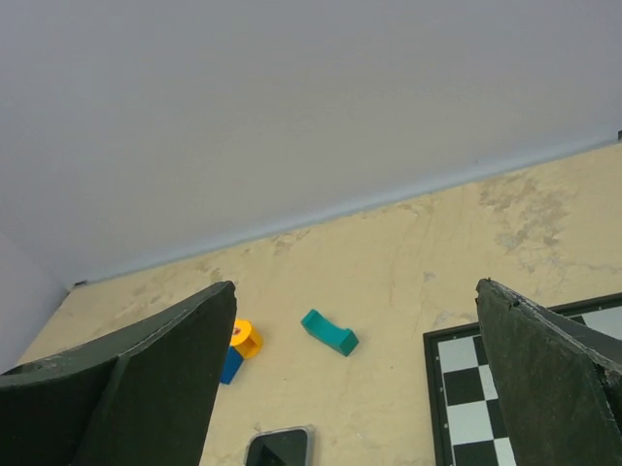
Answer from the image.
In the gripper's forward direction, the gap from the tips to the teal curved block measures 17.6 centimeters.
For the fingertips to be even with the phone, the arm must advance 6.2 centimeters.
The arm's lateral step to align the jaws with the phone is 8.1 centimeters to the left.
